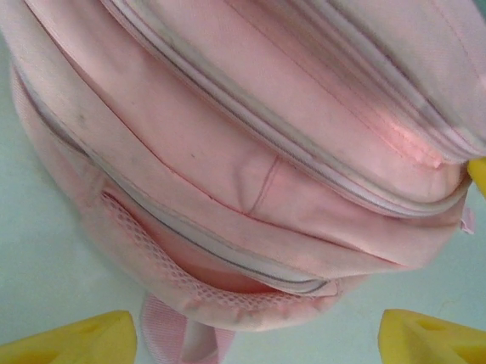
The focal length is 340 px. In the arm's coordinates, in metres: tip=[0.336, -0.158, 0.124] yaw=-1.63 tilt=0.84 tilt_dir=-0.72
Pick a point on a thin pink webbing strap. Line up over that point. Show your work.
Thin pink webbing strap: at (165, 327)
Where the gripper would land: (147, 297)
Gap right in the picture ≈ 0.011 m
Gap up in the picture ≈ -0.017 m
Picture right, in the arm's axes = (cos(yaw), sin(yaw)) = (cos(-1.63), sin(-1.63)) = (-0.059, -0.998)
Picture up, in the arm's axes = (-sin(yaw), cos(yaw)) = (0.998, -0.059)
Move = gap right · picture right + gap up · picture up = 0.011 · (-0.059, -0.998) + (-0.017) · (0.998, -0.059) = (-0.018, -0.010) m
Target = tip + move = (0.336, -0.158) + (-0.018, -0.010) = (0.318, -0.168) m
Distance to move = √((-0.018)² + (-0.010)²) = 0.021 m
Already lined up (within 0.02 m)? 0.021 ≥ 0.02, so no
